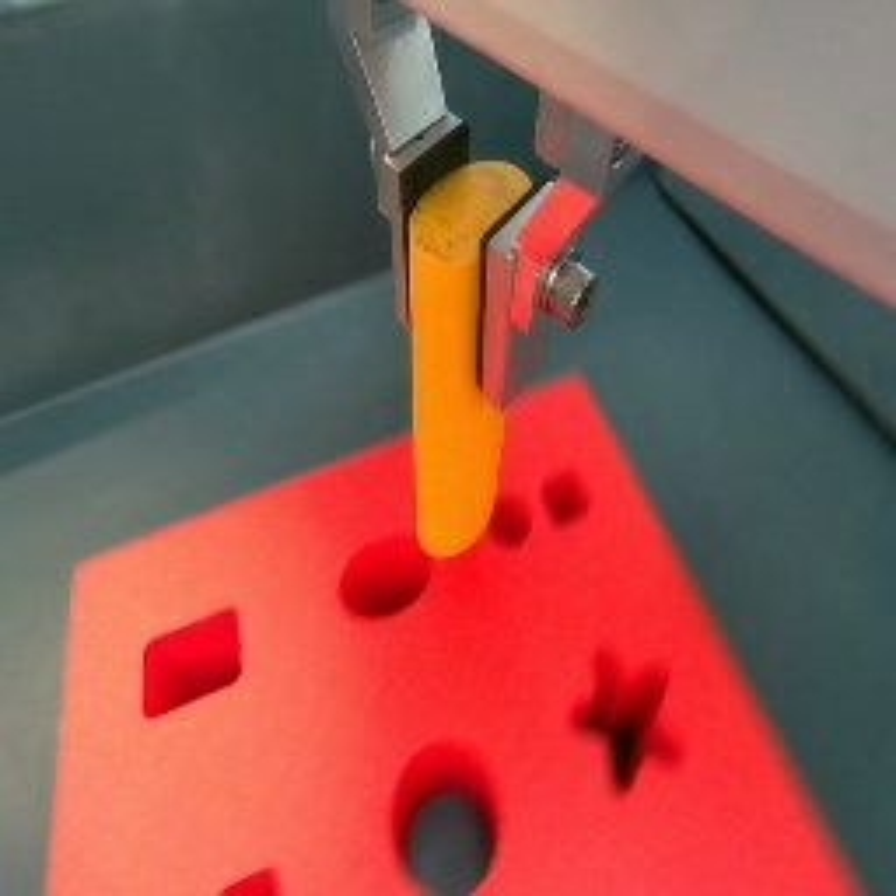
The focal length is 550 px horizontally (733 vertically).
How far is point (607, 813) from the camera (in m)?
0.171
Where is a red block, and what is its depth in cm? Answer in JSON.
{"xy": [267, 687], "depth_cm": 19.4}
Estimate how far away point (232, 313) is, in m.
0.354
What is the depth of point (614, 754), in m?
0.204
